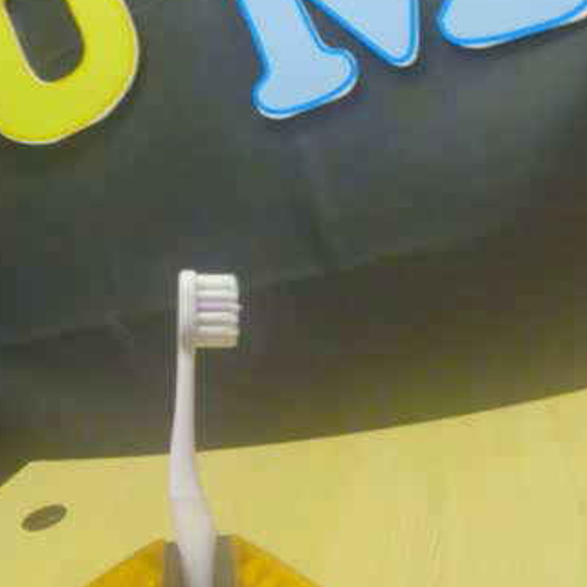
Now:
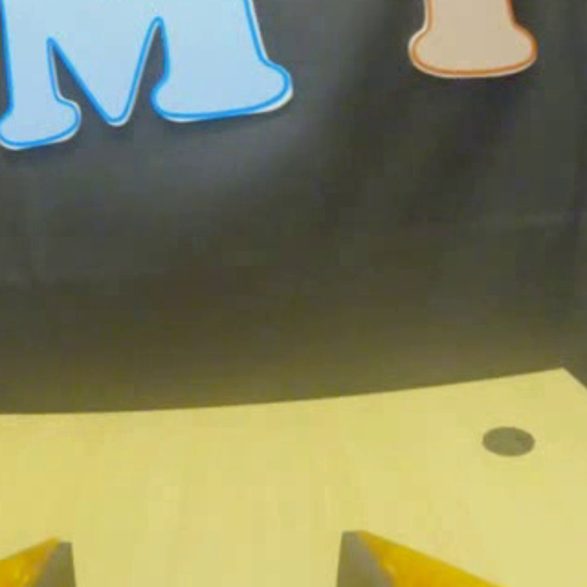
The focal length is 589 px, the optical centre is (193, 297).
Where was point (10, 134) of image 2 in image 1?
[273, 102]
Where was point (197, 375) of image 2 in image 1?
[553, 360]
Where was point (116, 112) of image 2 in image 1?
[400, 51]
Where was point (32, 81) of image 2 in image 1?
[285, 36]
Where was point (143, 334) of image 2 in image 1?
[487, 318]
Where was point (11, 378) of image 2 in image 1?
[323, 396]
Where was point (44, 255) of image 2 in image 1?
[350, 238]
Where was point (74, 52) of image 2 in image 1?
out of view
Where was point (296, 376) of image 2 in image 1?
out of view
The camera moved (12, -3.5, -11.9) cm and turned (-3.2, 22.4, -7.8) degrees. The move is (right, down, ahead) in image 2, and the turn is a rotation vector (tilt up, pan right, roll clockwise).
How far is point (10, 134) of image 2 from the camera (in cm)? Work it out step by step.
Same point in image 1: (273, 102)
Lens distortion: too large to triangulate
Depth by eye ≈ 67.6 cm
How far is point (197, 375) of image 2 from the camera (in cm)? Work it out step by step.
Same point in image 1: (553, 360)
Lens distortion: too large to triangulate
Depth by eye ≈ 71.1 cm
